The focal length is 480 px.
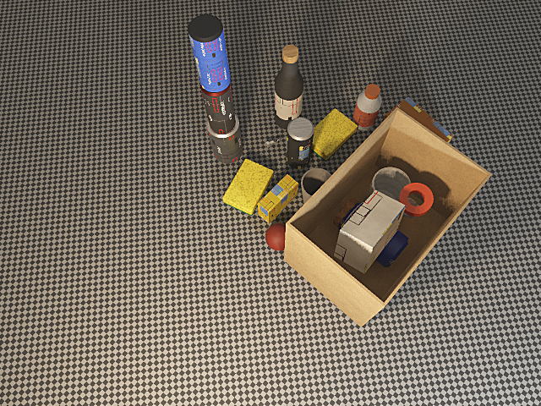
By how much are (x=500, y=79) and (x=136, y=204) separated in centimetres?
89.8

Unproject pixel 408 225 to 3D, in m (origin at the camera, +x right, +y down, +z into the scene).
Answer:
(0.290, 0.047, 1.003)

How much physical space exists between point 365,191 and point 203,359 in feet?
1.568

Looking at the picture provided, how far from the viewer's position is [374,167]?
105.6cm

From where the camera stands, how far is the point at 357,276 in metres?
0.963

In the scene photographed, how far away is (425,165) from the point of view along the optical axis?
919mm

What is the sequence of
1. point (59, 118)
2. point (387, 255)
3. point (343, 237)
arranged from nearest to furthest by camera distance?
point (343, 237), point (387, 255), point (59, 118)

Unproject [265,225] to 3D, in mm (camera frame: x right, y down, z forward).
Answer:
(-10, 47, 1010)

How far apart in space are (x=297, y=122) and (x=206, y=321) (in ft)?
1.412

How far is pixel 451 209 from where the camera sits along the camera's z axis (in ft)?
3.165

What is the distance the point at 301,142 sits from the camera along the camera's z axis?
94.6 centimetres

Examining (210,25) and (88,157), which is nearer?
(210,25)

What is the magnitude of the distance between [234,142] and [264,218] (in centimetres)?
17.0

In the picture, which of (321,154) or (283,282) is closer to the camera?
(283,282)

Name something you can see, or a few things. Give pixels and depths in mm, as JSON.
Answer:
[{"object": "ball", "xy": [275, 236], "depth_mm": 942}, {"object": "can", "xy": [220, 110], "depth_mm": 875}, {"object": "box", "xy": [277, 199], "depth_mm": 960}, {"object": "sponge", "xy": [332, 134], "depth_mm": 1058}]

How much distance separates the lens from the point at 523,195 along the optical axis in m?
1.028

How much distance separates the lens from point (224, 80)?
2.655ft

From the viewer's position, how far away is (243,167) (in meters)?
1.033
